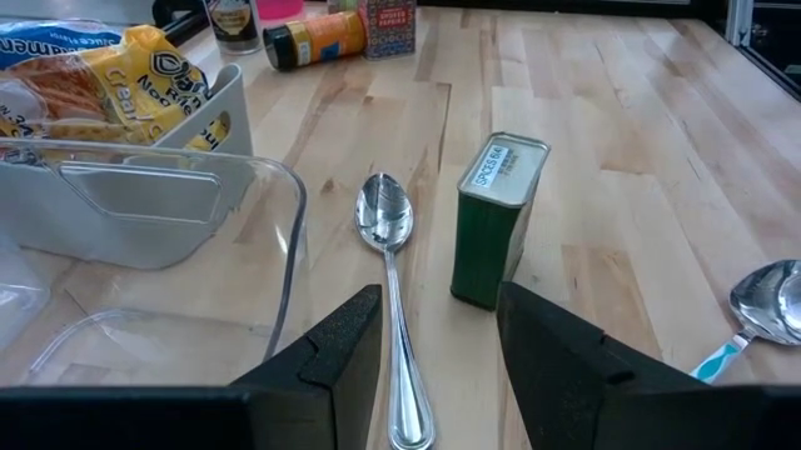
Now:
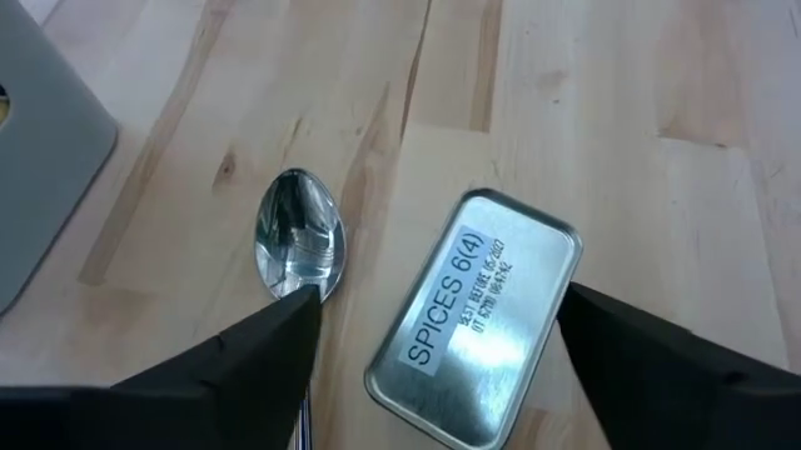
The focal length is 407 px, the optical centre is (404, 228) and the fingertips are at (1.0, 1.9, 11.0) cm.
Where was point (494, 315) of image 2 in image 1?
[513, 170]
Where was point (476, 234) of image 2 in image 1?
[499, 147]
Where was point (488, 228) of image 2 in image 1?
[505, 145]
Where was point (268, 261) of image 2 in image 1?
[365, 210]
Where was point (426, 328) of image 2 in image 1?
[482, 174]
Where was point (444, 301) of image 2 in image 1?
[489, 166]
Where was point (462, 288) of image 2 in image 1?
[496, 163]
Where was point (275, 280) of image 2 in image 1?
[370, 224]
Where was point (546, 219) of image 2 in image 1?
[531, 142]
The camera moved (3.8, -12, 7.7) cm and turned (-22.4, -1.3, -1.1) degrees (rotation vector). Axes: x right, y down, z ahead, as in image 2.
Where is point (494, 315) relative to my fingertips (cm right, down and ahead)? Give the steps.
Match in image 1: (513, 170)
Lens distortion: small
Without the rotation = (513, 170) rotated by (22.4, 1.3, 1.1) degrees = (543, -10)
Shift in y = -10 − 315 = -325 px
Pixels from centre = -10 − 228 = -238 px
Depth = (focal length × move down − pixels from centre × move ahead) ÷ shift = (407 × (-12) − (-238) × 7.7) ÷ (-325) = (-4884 − (-1832.6)) ÷ (-325) = -3051.4 ÷ (-325) = 9.4 cm
Right of the camera = (x − centre x) × depth ÷ focal length = (494 − 404) × 9.4 ÷ 407 = 2.1 cm
Down from the camera = (y − centre y) × depth ÷ focal length = (315 − 228) × 9.4 ÷ 407 = 2.0 cm
From the fingertips = (right, down, depth) − fingertips = (2.1, 2.0, 9.4) − (1.0, 1.9, 11.0) = (1.1, 0.1, -1.6) cm
Is that point where the fingertips would close? yes
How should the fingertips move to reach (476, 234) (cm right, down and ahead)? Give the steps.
Match in image 1: (499, 147)
Lens distortion: small
Without the rotation = (499, 147) rotated by (22.4, 1.3, 1.1) degrees = (530, -42)
Shift in y = -42 − 234 = -276 px
Pixels from centre = -42 − 228 = -270 px
Depth = (focal length × move down − pixels from centre × move ahead) ÷ shift = (407 × (-12) − (-270) × 7.7) ÷ (-276) = (-4884 − (-2079)) ÷ (-276) = -2805 ÷ (-276) = 10.2 cm
Right of the camera = (x − centre x) × depth ÷ focal length = (476 − 404) × 10.2 ÷ 407 = 1.8 cm
Down from the camera = (y − centre y) × depth ÷ focal length = (234 − 228) × 10.2 ÷ 407 = 0.2 cm
From the fingertips = (right, down, depth) − fingertips = (1.8, 0.2, 10.2) − (1.0, 1.9, 11.0) = (0.8, -1.7, -0.8) cm
Is that point where the fingertips would close? no
